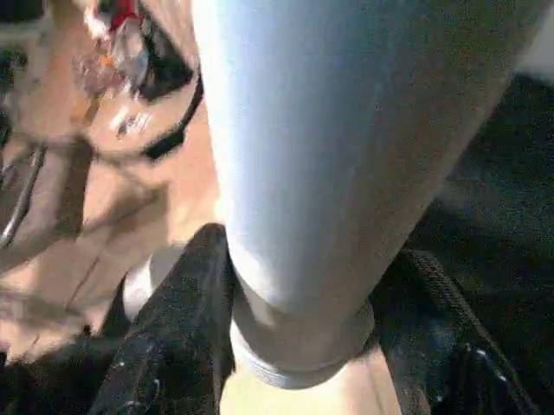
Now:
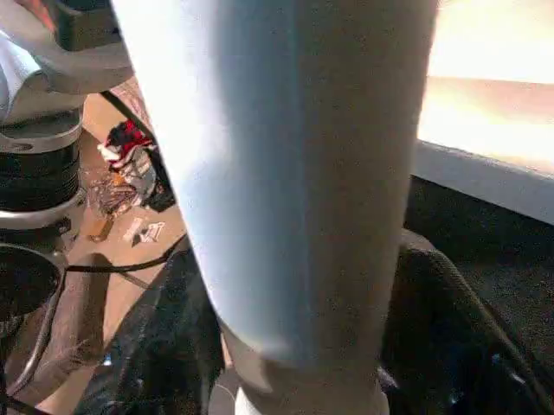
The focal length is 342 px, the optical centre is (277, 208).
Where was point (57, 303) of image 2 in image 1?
[36, 177]
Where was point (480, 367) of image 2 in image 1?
on the gripper
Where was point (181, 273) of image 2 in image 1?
on the gripper
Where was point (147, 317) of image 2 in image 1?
on the gripper
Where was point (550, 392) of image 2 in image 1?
on the gripper
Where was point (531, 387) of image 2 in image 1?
on the gripper
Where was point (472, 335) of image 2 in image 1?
on the gripper
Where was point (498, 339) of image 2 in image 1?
on the gripper
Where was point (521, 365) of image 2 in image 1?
on the gripper
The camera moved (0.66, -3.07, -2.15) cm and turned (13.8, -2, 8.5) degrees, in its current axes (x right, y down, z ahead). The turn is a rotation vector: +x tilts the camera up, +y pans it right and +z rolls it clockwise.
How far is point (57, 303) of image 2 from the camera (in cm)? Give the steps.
In image 1: (36, 177)
Lens distortion: small
Corrected for the turn = (36, 177) rotated by (-13.8, 2, -8.5) degrees = (53, 295)
Parallax in y = 295 - 303 = -8 px, too small to triangulate
Depth: about 77.6 cm
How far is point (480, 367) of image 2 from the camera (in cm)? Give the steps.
In image 1: it moves with the camera, so can't triangulate
Depth: about 5.9 cm
